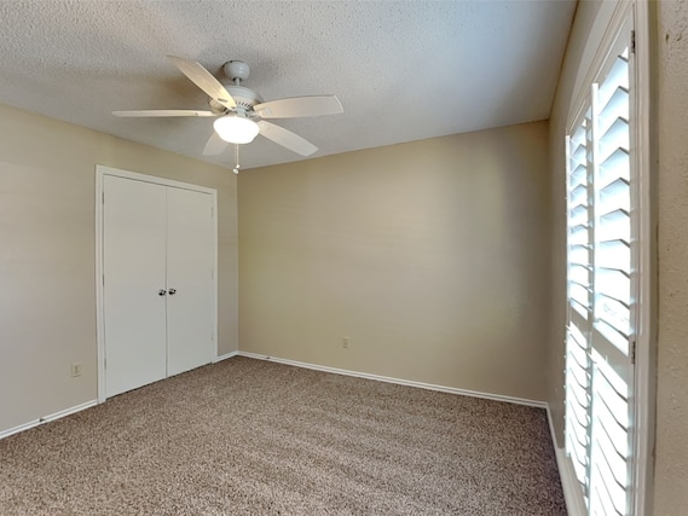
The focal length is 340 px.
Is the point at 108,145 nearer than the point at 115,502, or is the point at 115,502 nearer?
the point at 115,502

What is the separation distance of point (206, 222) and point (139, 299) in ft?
3.68

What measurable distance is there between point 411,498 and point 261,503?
0.80m

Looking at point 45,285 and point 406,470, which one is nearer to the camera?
point 406,470

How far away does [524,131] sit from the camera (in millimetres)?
2870

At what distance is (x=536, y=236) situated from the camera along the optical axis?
284 centimetres

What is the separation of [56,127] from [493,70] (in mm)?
3276

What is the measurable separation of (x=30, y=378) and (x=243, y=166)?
2.80 metres

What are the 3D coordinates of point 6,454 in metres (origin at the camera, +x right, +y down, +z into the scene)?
(-2.19, 1.28, 2.24)

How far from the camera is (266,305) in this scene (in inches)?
166

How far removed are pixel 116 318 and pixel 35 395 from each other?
0.78 meters

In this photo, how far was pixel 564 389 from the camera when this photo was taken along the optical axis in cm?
193

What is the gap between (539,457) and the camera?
217 centimetres

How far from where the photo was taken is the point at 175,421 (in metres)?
2.67

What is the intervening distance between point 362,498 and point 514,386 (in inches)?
70.3

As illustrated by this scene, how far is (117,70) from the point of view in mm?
2014

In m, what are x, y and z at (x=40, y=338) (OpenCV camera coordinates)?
(-2.36, 0.63, 2.67)

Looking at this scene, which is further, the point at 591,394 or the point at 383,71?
the point at 383,71

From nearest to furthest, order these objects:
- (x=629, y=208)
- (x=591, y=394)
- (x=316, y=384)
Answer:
(x=629, y=208), (x=591, y=394), (x=316, y=384)

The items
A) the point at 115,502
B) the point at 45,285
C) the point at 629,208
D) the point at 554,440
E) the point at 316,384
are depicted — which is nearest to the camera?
the point at 629,208

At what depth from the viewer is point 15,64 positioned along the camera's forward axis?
195 centimetres

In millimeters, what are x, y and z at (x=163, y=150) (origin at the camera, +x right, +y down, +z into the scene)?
(-1864, -1114, 3556)

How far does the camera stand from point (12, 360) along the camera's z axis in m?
2.52
